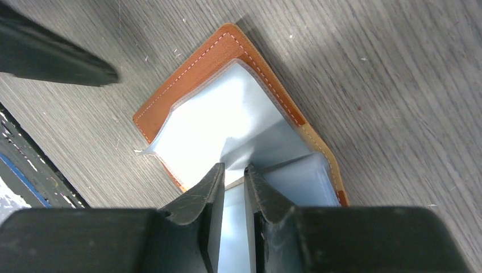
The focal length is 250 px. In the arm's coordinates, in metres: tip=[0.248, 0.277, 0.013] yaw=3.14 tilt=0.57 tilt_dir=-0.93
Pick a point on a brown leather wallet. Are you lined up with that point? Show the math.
Brown leather wallet: at (228, 45)
Where the gripper would land: (233, 169)
Offset right in the picture ≈ 0.002 m
Offset up in the picture ≈ 0.071 m
Picture right, in the arm's axes = (cos(yaw), sin(yaw)) = (cos(3.14), sin(3.14)) = (-1.000, 0.002)
Picture up, in the arm's axes = (-sin(yaw), cos(yaw)) = (-0.002, -1.000)
Move = offset right × picture right + offset up × picture up = 0.002 × (-1.000, 0.002) + 0.071 × (-0.002, -1.000) = (-0.002, -0.071) m
Goal = tip + move = (0.248, 0.277) + (-0.002, -0.071) = (0.246, 0.206) m
Distance to move = √((-0.002)² + (-0.071)²) = 0.071 m
Lined up (within 0.02 m)? 0.071 ≥ 0.02, so no
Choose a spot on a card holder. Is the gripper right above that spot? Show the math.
Card holder: at (221, 115)
Where the gripper would land: (233, 169)
Offset right in the picture ≈ -0.003 m
Offset up in the picture ≈ 0.037 m
Picture right, in the arm's axes = (cos(yaw), sin(yaw)) = (cos(3.14), sin(3.14)) = (-1.000, 0.002)
Picture up, in the arm's axes = (-sin(yaw), cos(yaw)) = (-0.002, -1.000)
Move = offset right × picture right + offset up × picture up = -0.003 × (-1.000, 0.002) + 0.037 × (-0.002, -1.000) = (0.003, -0.037) m
Goal = tip + move = (0.248, 0.277) + (0.003, -0.037) = (0.251, 0.240) m
Distance to move = √(0.003² + (-0.037)²) = 0.037 m
Lined up (within 0.02 m)? 0.037 ≥ 0.02, so no
